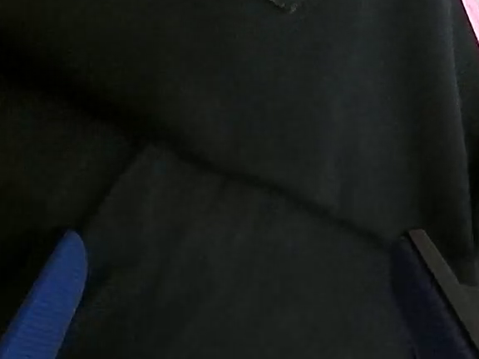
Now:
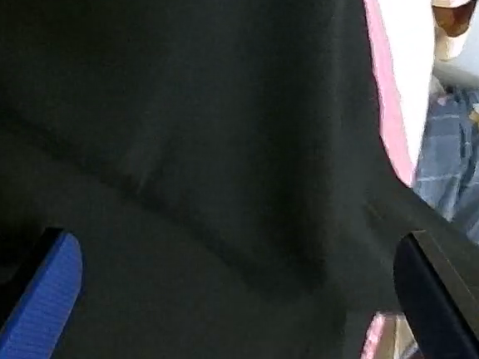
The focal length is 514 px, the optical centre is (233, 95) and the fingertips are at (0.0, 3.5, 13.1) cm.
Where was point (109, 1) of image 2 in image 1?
[286, 88]
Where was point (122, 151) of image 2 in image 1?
[316, 188]
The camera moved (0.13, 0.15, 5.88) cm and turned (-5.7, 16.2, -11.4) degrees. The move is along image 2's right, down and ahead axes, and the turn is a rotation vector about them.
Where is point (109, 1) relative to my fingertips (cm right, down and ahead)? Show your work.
In image 1: (286, 88)
Lens distortion: too large to triangulate
Estimated depth ≈ 12.4 cm
Right of the camera ≈ -3.1 cm
Down from the camera ≈ -2.4 cm
Offset = (right, down, depth) − fingertips = (-3.1, -2.4, 12.4) − (0.0, 3.5, 13.1) = (-3.1, -5.9, -0.7) cm
Between the fingers? no
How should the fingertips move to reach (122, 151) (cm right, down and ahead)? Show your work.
In image 1: (316, 188)
Lens distortion: too large to triangulate
Estimated depth ≈ 14.1 cm
Right of the camera = (x − centre x) × depth / focal length = (122 − 233) × 14.1 / 514 = -3.0 cm
Down from the camera = (y − centre y) × depth / focal length = (151 − 95) × 14.1 / 514 = 1.5 cm
Offset = (right, down, depth) − fingertips = (-3.0, 1.5, 14.1) − (0.0, 3.5, 13.1) = (-3.0, -2.0, 1.0) cm
Between the fingers? no
